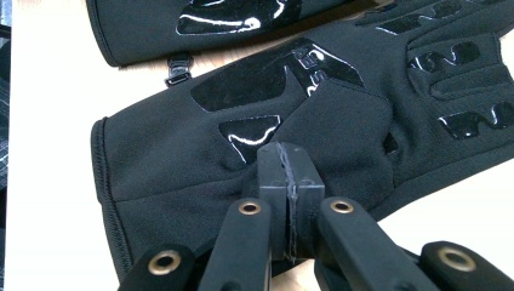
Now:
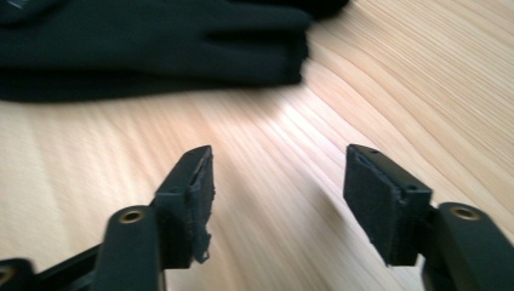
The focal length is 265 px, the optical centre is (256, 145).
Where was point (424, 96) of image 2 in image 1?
out of view
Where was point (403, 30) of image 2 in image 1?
out of view
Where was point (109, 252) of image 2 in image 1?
on the gripper
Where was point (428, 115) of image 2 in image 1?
out of view
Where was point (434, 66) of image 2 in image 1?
out of view
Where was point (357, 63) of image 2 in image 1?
out of view
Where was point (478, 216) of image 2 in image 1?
on the gripper
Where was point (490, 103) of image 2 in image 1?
out of view
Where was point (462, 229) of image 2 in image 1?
on the gripper
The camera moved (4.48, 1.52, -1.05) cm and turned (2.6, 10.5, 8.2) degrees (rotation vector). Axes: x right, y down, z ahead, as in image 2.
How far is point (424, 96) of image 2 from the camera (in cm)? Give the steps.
Same point in image 1: out of view, so can't triangulate
Depth by eye ≈ 14.3 cm
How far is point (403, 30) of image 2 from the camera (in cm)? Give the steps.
Same point in image 1: out of view, so can't triangulate
Depth by eye ≈ 16.7 cm
